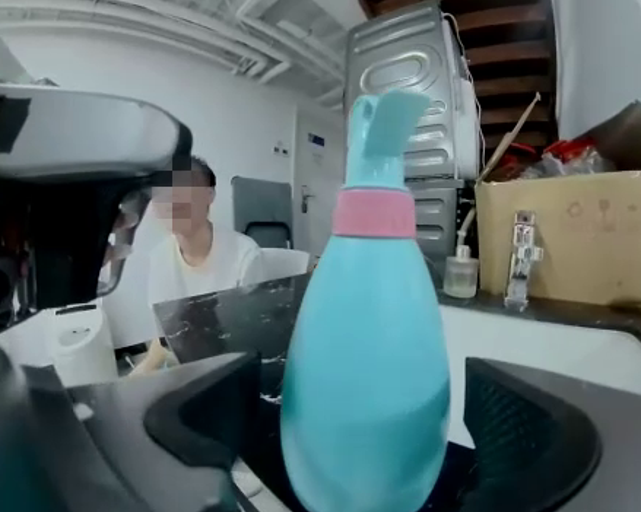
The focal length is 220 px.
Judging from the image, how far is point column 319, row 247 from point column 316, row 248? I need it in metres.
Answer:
Approximately 0.05 meters
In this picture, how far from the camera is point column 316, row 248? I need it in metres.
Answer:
Approximately 2.84 meters
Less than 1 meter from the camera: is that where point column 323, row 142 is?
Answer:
No
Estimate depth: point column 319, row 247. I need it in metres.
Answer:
Approximately 2.87 meters
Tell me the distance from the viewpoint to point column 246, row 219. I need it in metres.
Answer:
Approximately 1.93 meters
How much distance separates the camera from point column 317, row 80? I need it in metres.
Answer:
Approximately 2.42 meters
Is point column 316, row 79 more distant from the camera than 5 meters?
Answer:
No
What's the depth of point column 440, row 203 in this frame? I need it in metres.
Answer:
Approximately 0.66 meters
